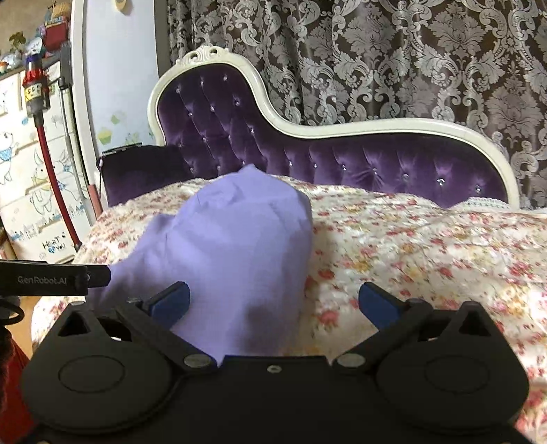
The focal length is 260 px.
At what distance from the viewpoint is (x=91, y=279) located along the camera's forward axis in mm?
165

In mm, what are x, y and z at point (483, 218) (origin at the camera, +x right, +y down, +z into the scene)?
(448, -11, 425)

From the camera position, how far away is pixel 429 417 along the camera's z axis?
3.3cm

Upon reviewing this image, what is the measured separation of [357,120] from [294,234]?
0.55 metres

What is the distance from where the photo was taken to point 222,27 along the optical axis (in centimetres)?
81.7

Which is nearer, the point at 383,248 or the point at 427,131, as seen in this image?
the point at 383,248

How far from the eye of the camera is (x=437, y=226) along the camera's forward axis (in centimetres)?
41.9

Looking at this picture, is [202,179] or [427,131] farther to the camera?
[202,179]

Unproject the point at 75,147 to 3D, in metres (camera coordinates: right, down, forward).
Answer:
(-0.956, -0.363, 0.951)

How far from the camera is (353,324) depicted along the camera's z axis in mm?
248

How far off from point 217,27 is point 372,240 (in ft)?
3.28

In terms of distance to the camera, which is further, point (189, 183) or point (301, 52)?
point (189, 183)

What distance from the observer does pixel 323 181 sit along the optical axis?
75.2 centimetres

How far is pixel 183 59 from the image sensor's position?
0.87 meters

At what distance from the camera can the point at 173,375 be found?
50mm

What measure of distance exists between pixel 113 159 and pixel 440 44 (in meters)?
1.03

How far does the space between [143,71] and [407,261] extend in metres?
1.18
